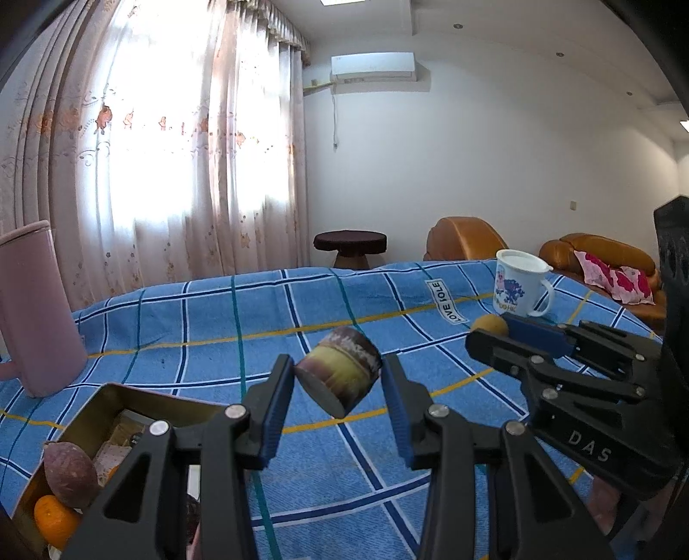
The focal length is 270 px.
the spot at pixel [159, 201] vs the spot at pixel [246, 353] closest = spot at pixel [246, 353]
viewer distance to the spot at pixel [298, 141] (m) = 2.1
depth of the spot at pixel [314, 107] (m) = 2.1
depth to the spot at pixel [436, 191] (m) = 2.2
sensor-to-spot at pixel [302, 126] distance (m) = 2.1
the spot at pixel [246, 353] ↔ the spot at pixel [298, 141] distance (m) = 2.3
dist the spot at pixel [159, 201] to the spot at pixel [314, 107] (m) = 2.0
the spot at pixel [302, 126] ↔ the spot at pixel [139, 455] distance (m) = 2.6
